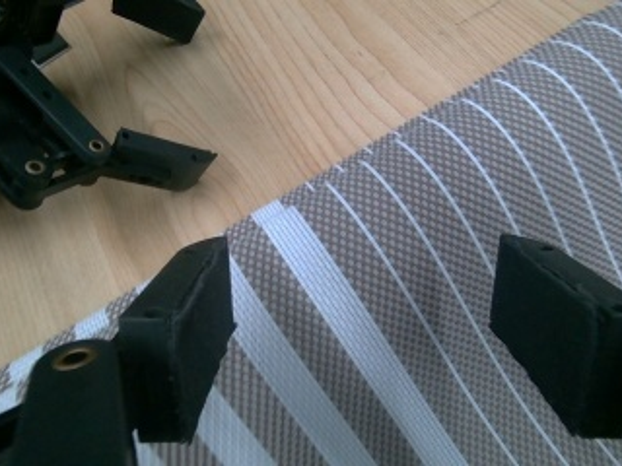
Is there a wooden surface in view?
Yes, a wooden surface is visible.
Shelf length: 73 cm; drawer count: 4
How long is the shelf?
73 cm
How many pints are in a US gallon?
8 pints
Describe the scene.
A striped, woven grey and white mat lies across a light wood-grain surface. Two dark gripper jaws reach in from the left and right, and a black mechanical part with brass-colored fittings shows at the upper left.
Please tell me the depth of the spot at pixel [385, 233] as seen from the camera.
14.2 centimetres
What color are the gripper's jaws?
Black
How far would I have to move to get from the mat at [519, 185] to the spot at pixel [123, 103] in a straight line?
19.4 centimetres
